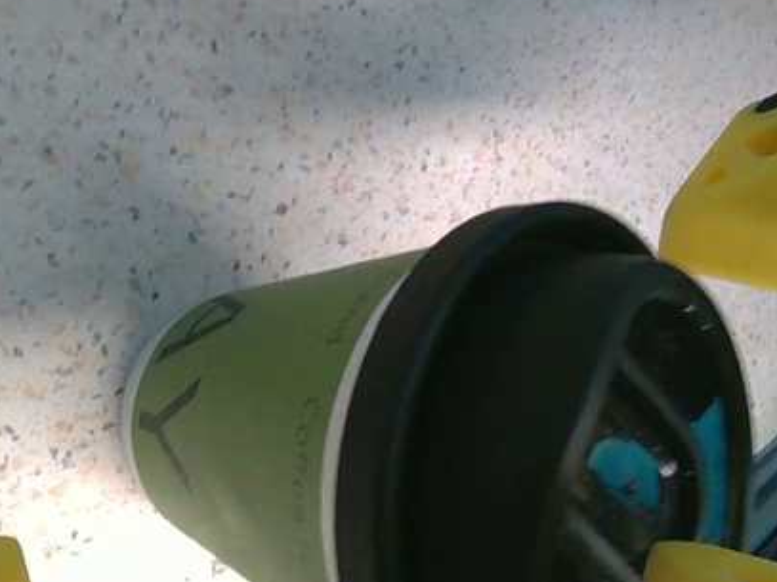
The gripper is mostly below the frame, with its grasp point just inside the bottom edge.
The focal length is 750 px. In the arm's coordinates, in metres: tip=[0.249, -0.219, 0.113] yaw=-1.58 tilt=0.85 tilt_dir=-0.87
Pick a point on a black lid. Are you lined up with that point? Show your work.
Black lid: at (548, 424)
Spot straight below the gripper: (332, 577)
Gap right in the picture: about 0.016 m
Gap up in the picture: about 0.020 m
Picture right, in the arm's axes = (cos(yaw), sin(yaw)) = (cos(-1.58), sin(-1.58)) = (-0.009, -1.000)
Picture up, in the arm's axes = (-sin(yaw), cos(yaw)) = (1.000, -0.009)
Move = gap right * picture right + gap up * picture up = 0.016 * (-0.009, -1.000) + 0.020 * (1.000, -0.009) = (0.020, -0.016) m
Target = tip + move = (0.249, -0.219) + (0.020, -0.016) = (0.269, -0.235) m
Length of the move = sqrt(0.020^2 + (-0.016)^2) = 0.026 m
Lined up (within 0.02 m)? 0.026 >= 0.02, so no
